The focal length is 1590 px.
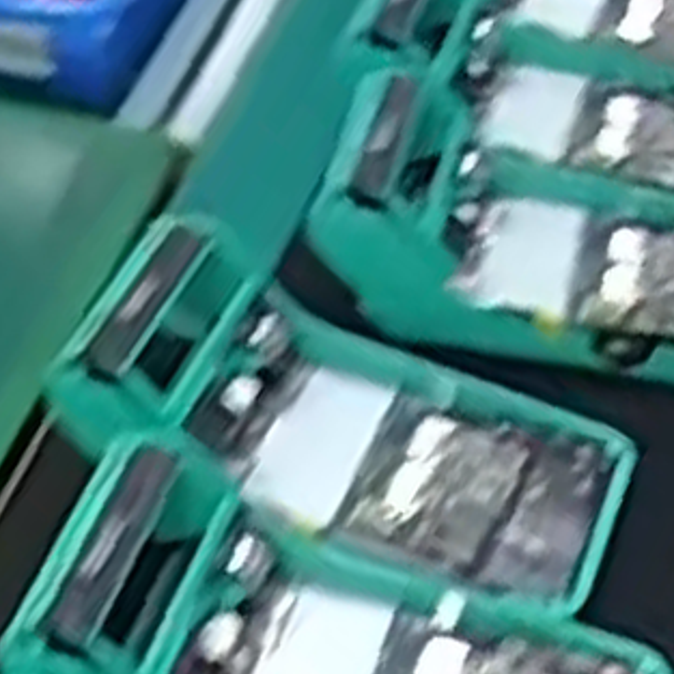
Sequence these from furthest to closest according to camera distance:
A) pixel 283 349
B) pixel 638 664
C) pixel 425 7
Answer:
pixel 425 7, pixel 283 349, pixel 638 664

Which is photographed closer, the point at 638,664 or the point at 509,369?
the point at 638,664

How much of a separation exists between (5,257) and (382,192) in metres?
0.189

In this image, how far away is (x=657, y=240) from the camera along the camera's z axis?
0.578m

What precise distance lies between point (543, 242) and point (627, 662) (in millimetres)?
186

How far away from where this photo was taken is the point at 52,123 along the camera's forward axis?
63.2cm

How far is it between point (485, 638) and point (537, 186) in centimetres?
18.9

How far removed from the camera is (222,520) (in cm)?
45.1

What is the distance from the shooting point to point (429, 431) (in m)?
0.521

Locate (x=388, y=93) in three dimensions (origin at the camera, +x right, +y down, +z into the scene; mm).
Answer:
(18, -84, 548)

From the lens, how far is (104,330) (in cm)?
48.0

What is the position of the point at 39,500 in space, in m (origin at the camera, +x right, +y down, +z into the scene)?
(-0.093, 0.051, 0.514)

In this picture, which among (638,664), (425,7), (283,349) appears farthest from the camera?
(425,7)

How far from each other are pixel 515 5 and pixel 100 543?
33.4 cm

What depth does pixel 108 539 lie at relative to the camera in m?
0.429

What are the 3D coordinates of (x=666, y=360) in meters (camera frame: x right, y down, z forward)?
(0.111, 0.008, 0.534)

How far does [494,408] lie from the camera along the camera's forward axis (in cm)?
52.5

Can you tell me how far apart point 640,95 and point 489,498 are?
0.668 feet

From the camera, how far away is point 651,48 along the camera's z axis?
0.653m

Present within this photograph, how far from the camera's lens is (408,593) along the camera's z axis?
0.476 m

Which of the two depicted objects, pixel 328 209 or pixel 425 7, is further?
pixel 425 7

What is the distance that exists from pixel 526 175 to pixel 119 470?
0.222 meters

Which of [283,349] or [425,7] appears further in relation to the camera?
[425,7]
